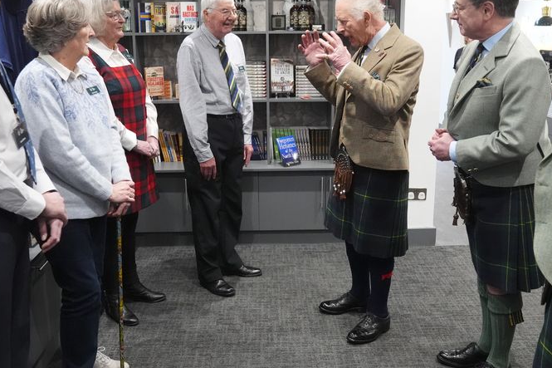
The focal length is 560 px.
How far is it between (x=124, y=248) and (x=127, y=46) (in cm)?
196

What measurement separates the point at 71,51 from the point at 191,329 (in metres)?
1.60

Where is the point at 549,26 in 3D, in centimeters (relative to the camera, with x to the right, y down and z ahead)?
(626, -359, 1281)

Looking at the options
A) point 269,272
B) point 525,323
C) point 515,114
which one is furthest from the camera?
point 269,272

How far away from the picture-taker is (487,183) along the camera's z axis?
7.13ft

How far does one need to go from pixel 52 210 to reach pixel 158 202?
2562 millimetres

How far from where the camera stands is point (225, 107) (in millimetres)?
3415

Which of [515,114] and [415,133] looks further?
[415,133]

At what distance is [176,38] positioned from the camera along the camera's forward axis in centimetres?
449

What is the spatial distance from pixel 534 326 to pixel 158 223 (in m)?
2.68

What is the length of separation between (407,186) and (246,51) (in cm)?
233

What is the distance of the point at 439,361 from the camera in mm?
2652

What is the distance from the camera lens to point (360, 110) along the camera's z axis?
2.60m

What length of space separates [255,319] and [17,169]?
70.4 inches

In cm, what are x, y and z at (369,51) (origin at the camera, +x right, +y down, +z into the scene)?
(45, -63, 266)

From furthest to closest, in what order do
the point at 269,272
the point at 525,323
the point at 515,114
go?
1. the point at 269,272
2. the point at 525,323
3. the point at 515,114

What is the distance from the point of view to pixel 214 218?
3.49m

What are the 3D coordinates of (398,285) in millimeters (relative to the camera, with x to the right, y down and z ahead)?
(783, 649, 3599)

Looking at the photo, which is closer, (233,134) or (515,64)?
(515,64)

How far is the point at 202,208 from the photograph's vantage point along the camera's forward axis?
3.47m

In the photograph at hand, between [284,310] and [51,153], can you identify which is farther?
[284,310]

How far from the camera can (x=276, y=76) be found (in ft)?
14.3

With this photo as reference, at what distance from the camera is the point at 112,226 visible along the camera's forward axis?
306 centimetres
